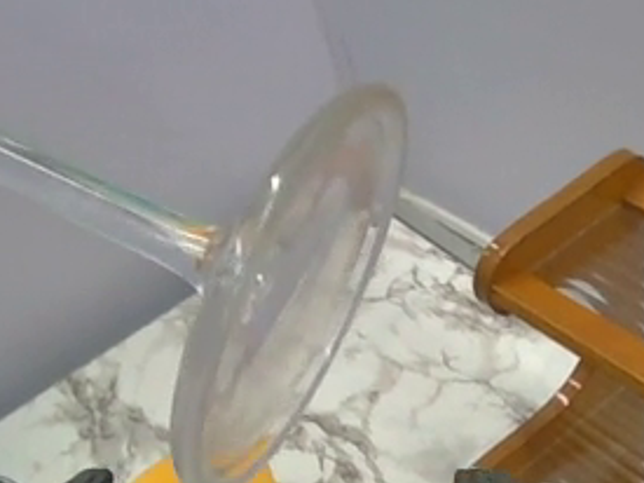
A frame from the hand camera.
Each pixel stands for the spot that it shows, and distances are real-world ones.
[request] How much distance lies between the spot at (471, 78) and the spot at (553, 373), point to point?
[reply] 25.2 centimeters
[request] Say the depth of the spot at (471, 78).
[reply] 78.3 centimeters
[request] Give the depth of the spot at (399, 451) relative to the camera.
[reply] 72.8 centimeters
